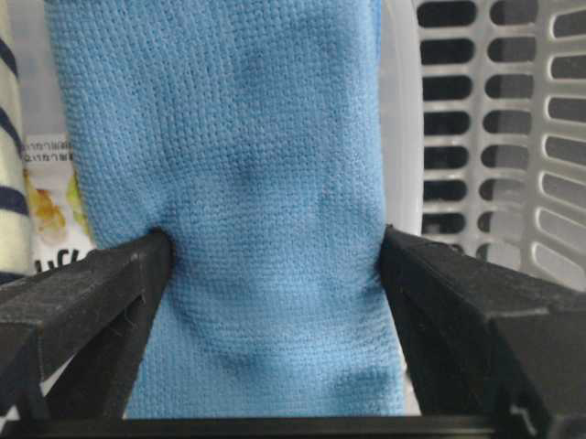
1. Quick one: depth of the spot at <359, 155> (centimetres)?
approximately 12.3 cm
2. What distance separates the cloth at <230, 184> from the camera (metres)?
approximately 0.133 m
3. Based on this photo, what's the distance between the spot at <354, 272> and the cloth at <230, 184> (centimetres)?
approximately 4.1 cm
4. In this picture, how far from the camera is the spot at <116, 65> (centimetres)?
approximately 12.3 cm
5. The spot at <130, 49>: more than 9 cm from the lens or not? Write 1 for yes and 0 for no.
1
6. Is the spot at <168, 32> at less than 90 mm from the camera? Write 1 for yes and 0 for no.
0
